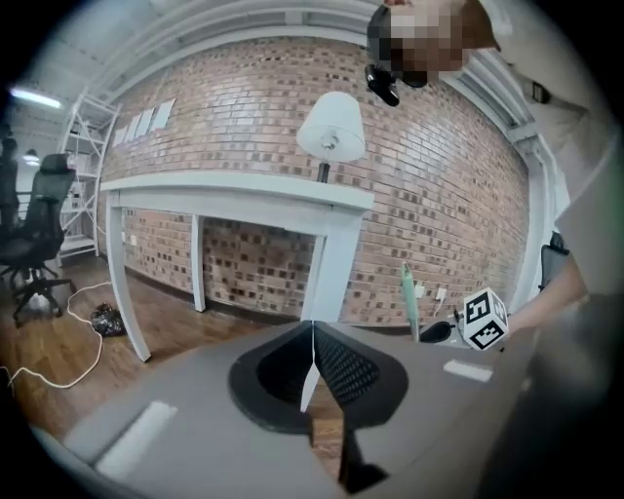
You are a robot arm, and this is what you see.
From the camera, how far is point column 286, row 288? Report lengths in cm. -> Around 88.1 cm
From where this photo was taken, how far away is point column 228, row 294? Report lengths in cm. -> Around 88.4 cm
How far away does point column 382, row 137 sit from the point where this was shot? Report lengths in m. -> Around 0.741 m
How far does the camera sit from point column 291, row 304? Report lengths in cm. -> Around 89.8 cm
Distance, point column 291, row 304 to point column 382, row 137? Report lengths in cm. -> Around 121.1 cm
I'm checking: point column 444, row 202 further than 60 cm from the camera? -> Yes
